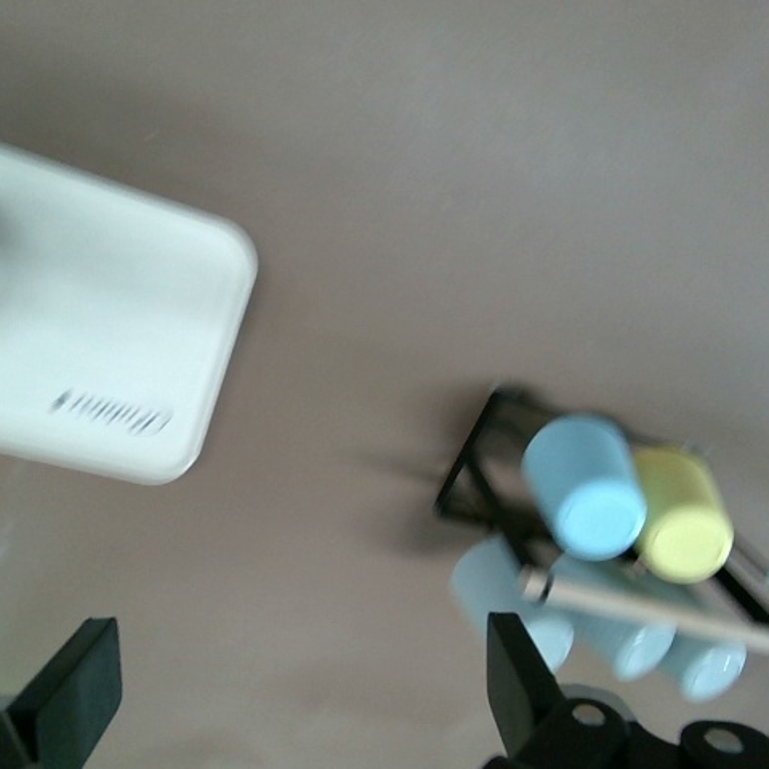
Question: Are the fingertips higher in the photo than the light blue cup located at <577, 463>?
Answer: No.

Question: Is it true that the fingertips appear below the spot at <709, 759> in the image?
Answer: No.

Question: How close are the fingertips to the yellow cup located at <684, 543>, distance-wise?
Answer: 0.353 m.

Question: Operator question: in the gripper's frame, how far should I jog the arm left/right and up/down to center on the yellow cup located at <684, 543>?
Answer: 0.240 m to the right, 0.064 m down.

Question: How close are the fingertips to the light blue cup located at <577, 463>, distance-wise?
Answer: 0.292 m.

